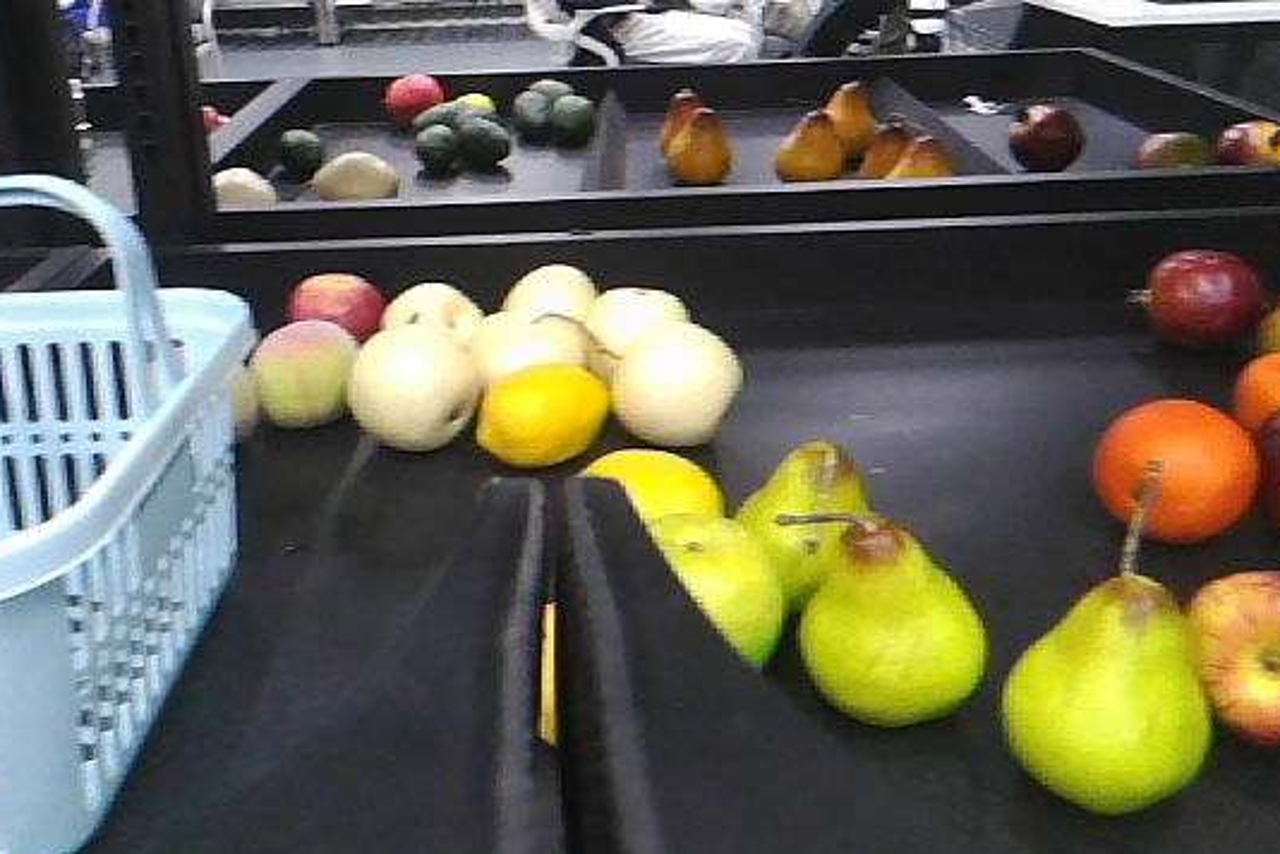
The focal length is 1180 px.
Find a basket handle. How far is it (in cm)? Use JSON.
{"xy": [56, 193], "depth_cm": 46.7}
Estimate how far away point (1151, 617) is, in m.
0.46
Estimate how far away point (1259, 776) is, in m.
0.48
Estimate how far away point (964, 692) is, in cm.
50.1
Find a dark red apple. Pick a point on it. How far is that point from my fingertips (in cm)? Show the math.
Where the fingertips would meet: at (548, 569), depth ~ 12.0 cm
Dark red apple: at (1202, 296), depth ~ 85.6 cm
Forward = object depth - fingertip depth = 85.6 - 12.0 = 73.6 cm
Right of the fingertips ~ 46.8 cm
Down from the fingertips ~ -1.4 cm
Distance = sqrt(forward**2 + right**2 + down**2) = sqrt(73.6**2 + 46.8**2 + (-1.4)**2) = 87.2 cm
